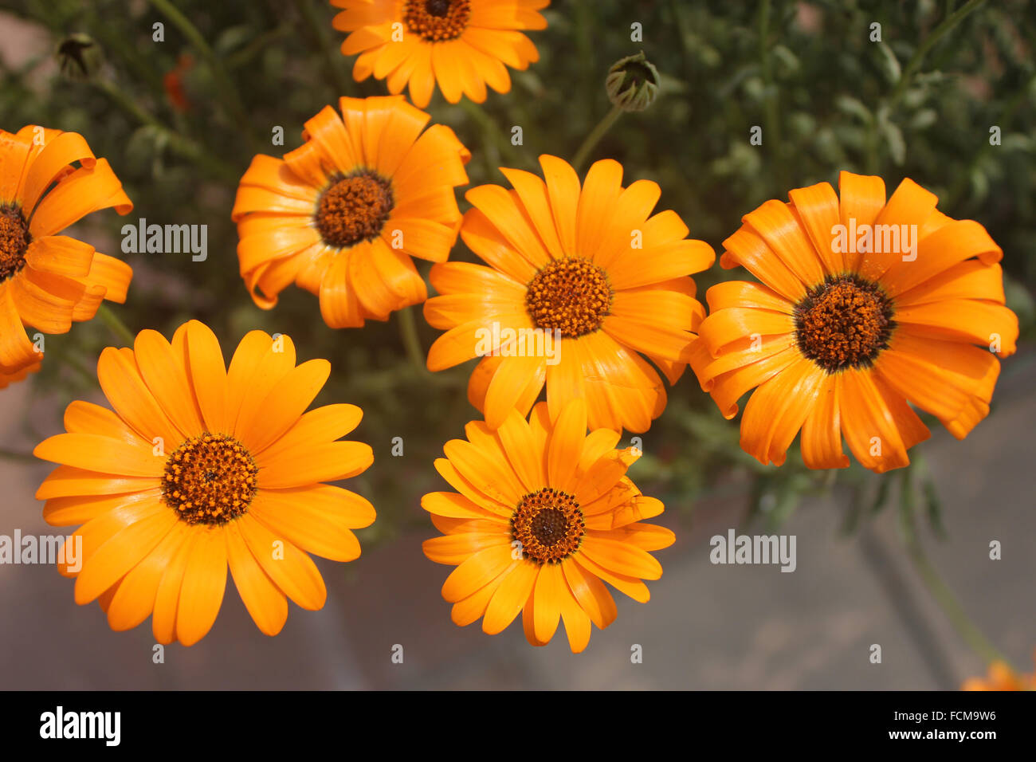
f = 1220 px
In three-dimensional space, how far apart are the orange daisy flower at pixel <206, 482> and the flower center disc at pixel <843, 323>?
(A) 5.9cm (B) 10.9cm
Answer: B
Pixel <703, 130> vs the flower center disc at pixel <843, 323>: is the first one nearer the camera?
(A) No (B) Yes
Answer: A
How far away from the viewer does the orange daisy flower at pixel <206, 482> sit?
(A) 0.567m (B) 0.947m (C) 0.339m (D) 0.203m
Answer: D
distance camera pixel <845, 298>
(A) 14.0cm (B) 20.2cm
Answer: B
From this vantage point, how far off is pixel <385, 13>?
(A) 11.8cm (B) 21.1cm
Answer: B
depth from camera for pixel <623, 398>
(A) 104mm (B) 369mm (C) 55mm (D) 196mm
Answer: D
